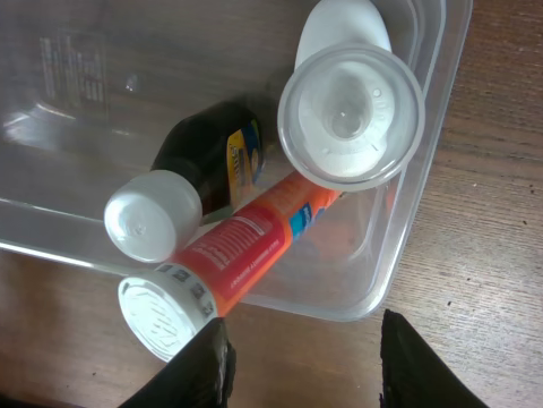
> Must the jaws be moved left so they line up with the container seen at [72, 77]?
yep
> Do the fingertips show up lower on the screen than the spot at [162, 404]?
Nope.
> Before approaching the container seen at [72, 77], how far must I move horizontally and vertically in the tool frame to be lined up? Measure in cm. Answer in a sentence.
Aligning the claw with the container seen at [72, 77] in gripper coordinates takes 14.0 centimetres to the left and 4.7 centimetres up.
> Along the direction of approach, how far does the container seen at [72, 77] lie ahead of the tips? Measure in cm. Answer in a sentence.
Measured along the approach axis, the fingertips are short of the container seen at [72, 77] by 17.2 centimetres.
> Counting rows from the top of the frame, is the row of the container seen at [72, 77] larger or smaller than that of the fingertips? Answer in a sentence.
The row number is smaller for the container seen at [72, 77].
